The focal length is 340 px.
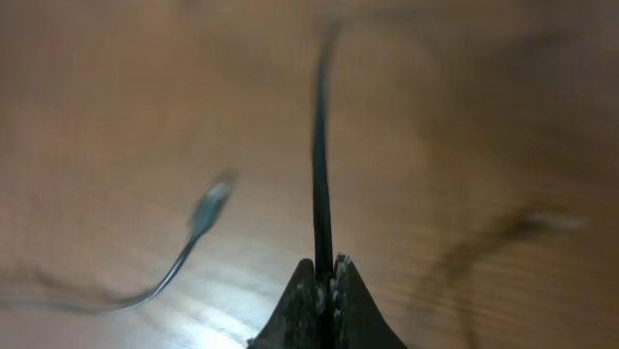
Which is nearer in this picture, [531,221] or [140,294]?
[531,221]

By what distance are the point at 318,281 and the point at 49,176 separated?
0.28 m

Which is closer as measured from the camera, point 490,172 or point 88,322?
point 490,172

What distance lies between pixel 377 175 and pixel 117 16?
0.761ft

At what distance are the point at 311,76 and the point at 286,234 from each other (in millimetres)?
115

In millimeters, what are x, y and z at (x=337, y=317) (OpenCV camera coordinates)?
(5, 27, 65)

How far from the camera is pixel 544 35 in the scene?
0.739 feet

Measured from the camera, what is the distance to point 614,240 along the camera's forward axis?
0.22 meters

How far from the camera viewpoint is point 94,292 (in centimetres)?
26.1

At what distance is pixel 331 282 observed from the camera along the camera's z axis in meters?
0.08

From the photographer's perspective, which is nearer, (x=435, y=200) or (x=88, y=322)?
(x=435, y=200)

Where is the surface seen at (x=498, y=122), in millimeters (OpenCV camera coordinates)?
(129, -36, 229)

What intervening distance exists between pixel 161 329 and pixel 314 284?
227mm

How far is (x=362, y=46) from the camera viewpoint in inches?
9.43

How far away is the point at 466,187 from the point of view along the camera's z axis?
231 millimetres

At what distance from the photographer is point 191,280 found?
252 mm

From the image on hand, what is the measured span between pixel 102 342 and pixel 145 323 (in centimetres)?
3.8

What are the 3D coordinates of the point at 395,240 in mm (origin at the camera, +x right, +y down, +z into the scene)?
(60, 45, 236)

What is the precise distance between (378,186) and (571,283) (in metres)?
0.14

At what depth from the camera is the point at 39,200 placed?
26.7 centimetres

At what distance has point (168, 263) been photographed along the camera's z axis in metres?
0.25
